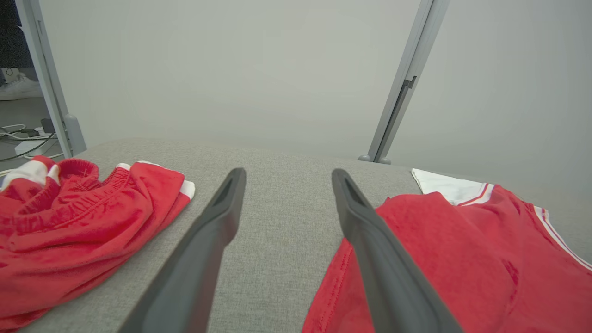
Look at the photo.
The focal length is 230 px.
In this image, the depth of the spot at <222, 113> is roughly 68 centimeters.
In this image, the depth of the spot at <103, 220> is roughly 18 centimeters.
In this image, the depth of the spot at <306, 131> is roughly 71 centimeters.
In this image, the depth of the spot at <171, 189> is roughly 24 centimeters.
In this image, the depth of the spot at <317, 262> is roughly 22 centimeters.
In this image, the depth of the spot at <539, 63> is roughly 59 centimeters.
